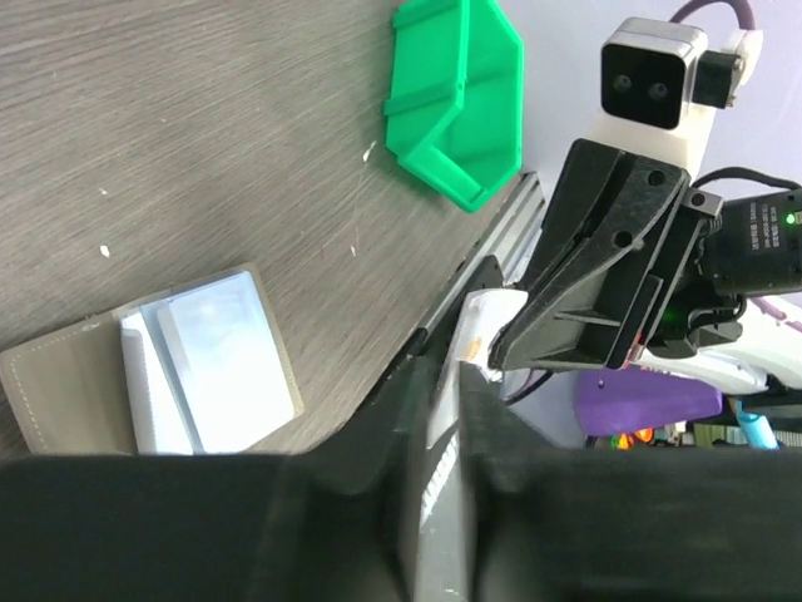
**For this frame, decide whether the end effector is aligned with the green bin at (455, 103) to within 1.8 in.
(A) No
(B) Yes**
A

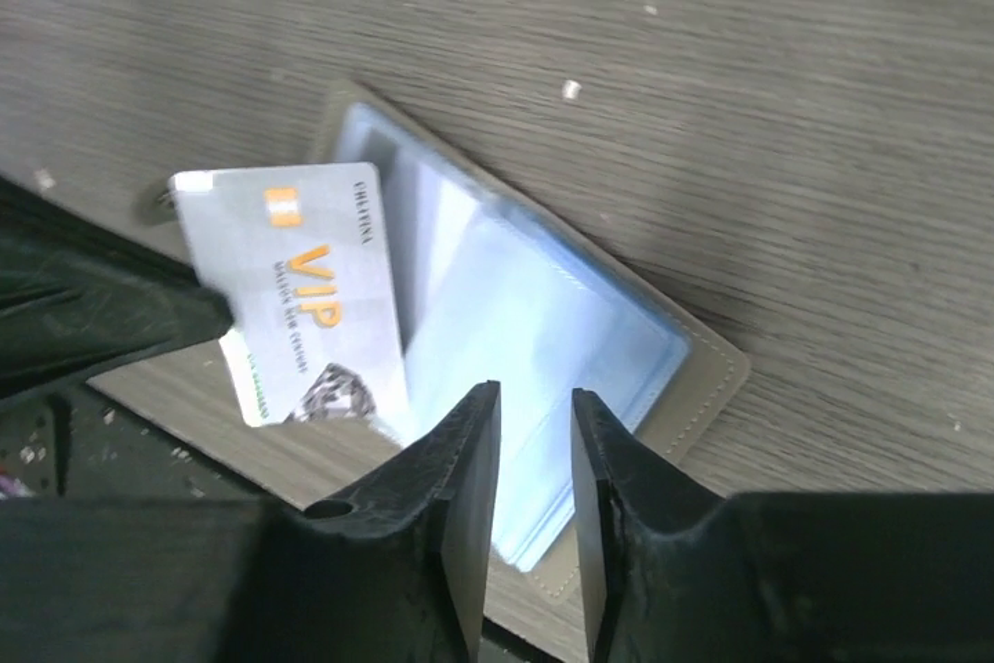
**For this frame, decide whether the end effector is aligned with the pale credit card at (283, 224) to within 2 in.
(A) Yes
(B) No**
B

